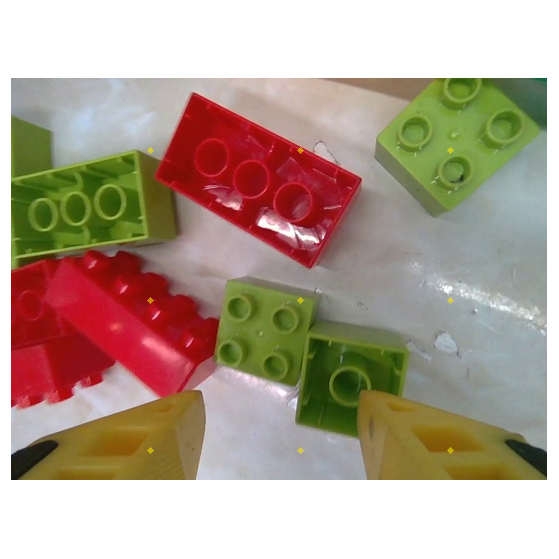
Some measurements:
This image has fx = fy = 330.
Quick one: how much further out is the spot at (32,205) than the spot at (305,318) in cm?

2 cm.

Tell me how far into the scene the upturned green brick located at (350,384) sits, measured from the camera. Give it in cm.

11 cm.

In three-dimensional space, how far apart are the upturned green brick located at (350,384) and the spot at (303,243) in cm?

5 cm.

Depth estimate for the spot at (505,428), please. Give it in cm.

11 cm.

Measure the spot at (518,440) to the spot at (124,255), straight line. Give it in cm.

14 cm.

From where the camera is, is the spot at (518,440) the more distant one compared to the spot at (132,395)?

No.

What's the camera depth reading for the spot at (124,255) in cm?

14 cm.

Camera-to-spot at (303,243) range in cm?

12 cm.

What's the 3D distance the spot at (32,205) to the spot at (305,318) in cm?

12 cm.

